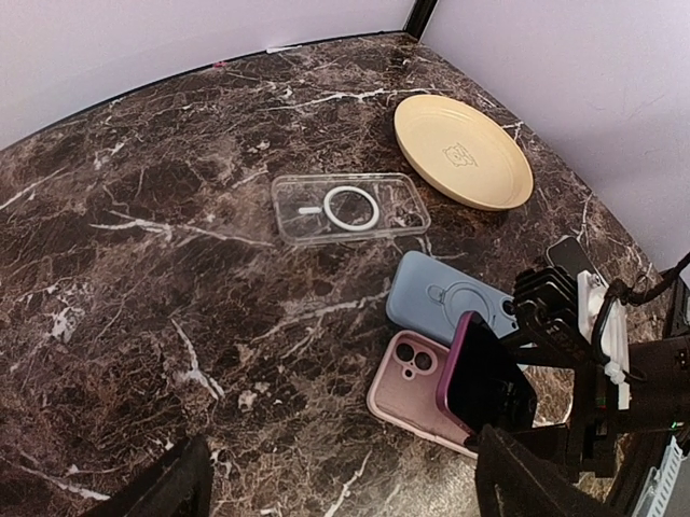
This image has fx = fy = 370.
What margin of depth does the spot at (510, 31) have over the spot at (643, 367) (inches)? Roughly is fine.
roughly 16 inches
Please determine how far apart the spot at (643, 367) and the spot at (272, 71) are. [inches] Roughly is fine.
roughly 20 inches
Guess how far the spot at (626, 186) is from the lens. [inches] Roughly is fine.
roughly 20 inches
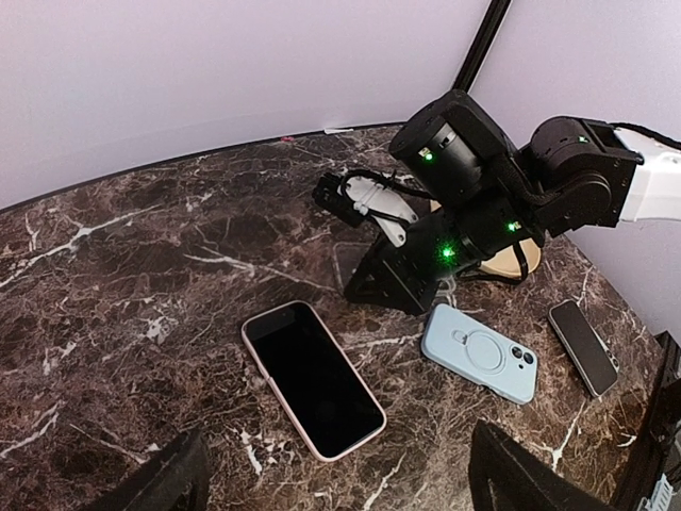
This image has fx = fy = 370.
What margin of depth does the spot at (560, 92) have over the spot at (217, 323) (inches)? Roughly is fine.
roughly 11 inches
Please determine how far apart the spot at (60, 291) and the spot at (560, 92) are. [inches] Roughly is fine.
roughly 35 inches
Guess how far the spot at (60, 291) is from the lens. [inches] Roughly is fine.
roughly 12 inches
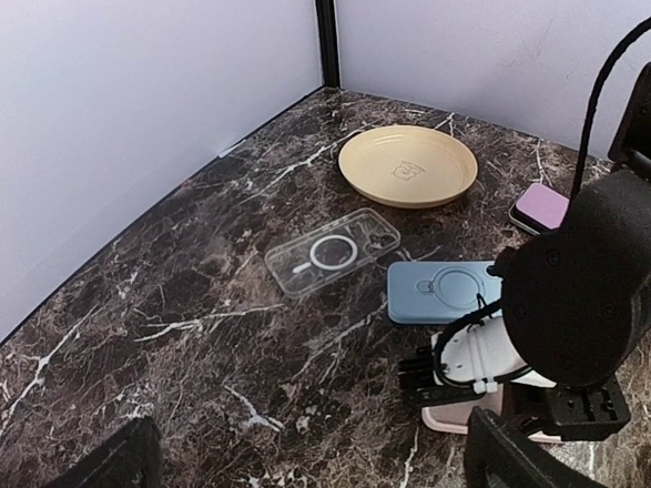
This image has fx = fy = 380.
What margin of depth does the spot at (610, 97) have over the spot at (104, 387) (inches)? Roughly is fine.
roughly 8 inches
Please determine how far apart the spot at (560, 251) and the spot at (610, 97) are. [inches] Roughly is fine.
roughly 26 inches
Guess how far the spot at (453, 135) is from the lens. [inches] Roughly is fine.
roughly 24 inches
